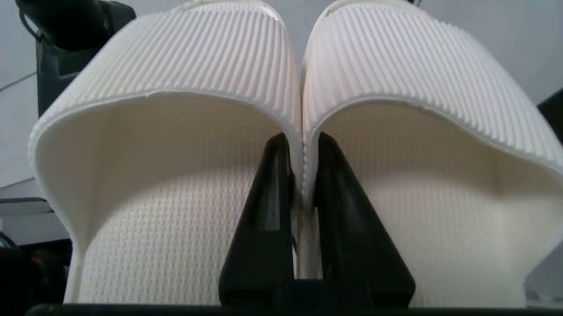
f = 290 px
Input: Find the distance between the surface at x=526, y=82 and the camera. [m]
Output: 0.411
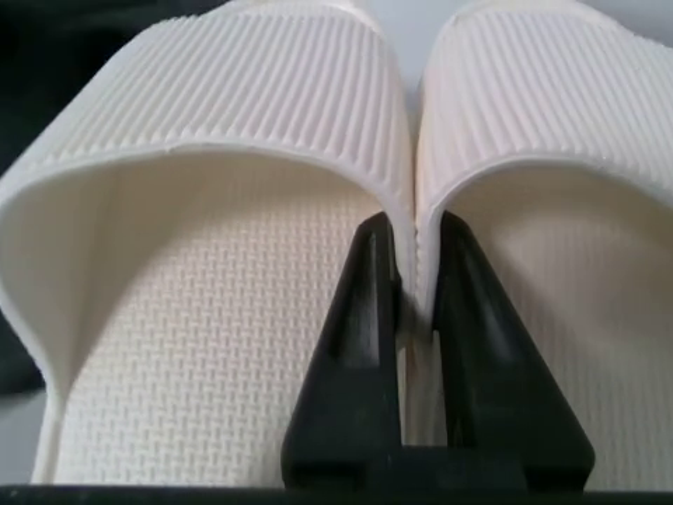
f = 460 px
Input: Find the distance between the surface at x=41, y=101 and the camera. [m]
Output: 0.243
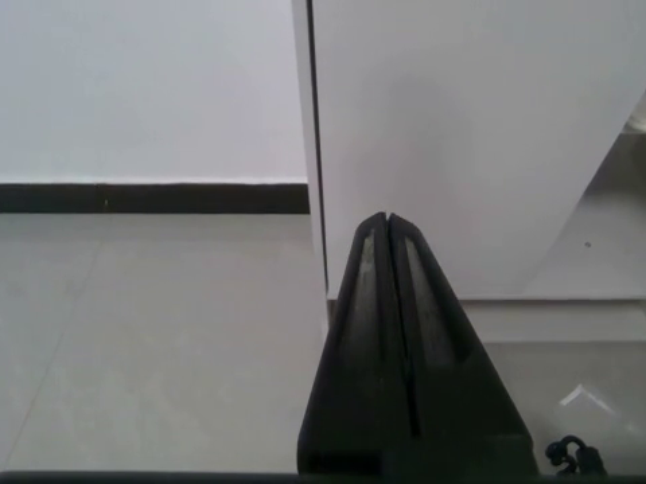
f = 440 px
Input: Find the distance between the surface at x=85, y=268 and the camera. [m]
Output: 0.785
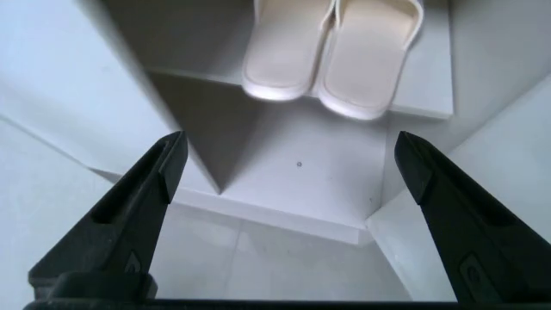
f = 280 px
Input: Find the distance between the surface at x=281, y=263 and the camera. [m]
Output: 0.588
